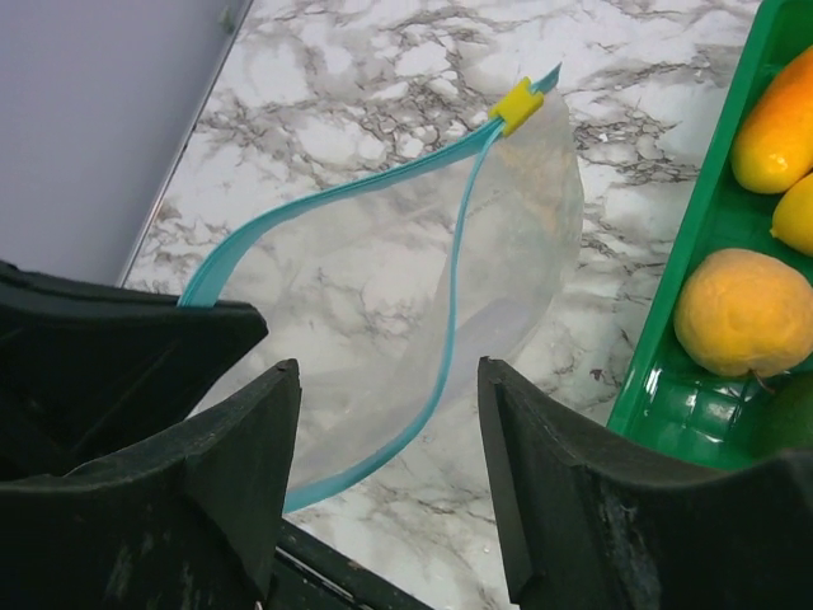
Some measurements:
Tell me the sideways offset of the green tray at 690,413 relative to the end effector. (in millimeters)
200 mm to the right.
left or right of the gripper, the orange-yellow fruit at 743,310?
Right.
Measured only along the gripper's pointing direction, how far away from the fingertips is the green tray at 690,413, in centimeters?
8.2 cm.
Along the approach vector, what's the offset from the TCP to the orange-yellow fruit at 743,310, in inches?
3.8 in.
